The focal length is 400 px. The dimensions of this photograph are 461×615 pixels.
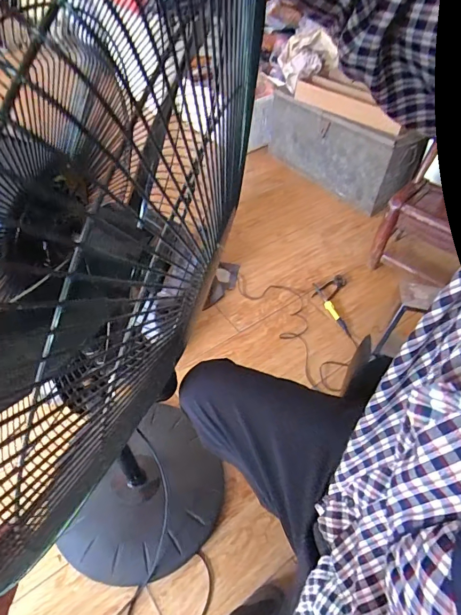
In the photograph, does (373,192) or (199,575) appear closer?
(199,575)

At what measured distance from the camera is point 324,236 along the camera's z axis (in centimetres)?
146.2

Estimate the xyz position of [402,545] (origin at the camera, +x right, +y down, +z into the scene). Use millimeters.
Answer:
(108, 150, 250)

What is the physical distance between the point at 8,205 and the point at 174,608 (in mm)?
896

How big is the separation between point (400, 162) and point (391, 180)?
7.3 cm

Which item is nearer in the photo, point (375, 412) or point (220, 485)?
point (375, 412)

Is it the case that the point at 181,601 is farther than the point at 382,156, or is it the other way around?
the point at 382,156

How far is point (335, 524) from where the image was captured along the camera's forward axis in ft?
1.254

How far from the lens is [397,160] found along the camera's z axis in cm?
124.0

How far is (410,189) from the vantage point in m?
1.129

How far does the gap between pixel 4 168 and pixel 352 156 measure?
129.8cm

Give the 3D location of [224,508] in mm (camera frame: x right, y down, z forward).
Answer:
(-15, 484, 957)

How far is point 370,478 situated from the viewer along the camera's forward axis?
0.352m

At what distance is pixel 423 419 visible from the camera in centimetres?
24.4

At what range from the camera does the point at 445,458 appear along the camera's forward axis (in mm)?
235

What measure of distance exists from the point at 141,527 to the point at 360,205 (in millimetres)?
1229

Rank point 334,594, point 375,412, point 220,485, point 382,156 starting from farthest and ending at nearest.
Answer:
point 382,156 → point 220,485 → point 334,594 → point 375,412

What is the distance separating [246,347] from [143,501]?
0.526 metres

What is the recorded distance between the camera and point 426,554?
0.219 m

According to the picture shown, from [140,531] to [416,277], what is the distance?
1081 mm

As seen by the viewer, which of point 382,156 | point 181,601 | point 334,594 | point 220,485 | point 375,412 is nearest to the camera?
point 375,412

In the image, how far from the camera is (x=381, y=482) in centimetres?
34.2

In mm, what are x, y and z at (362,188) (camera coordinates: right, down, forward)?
(464, -419, 1403)
